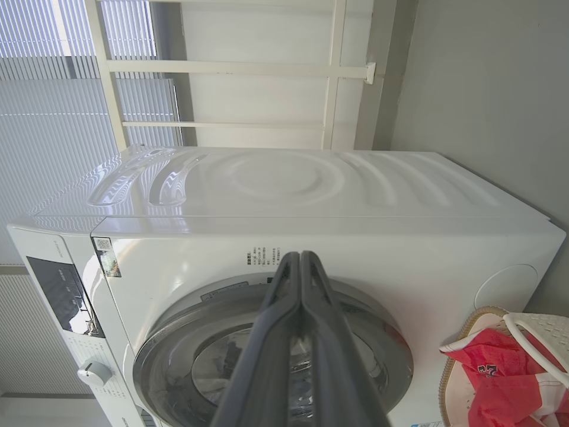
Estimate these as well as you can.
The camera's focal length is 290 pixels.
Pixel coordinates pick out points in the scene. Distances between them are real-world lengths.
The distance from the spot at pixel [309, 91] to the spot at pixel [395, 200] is 62.1 cm.
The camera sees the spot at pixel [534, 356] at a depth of 30.9 cm.
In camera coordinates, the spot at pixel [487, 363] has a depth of 40.8 cm.
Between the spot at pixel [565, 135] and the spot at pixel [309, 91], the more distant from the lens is the spot at pixel [309, 91].
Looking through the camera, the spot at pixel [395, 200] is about 44.5 cm away.
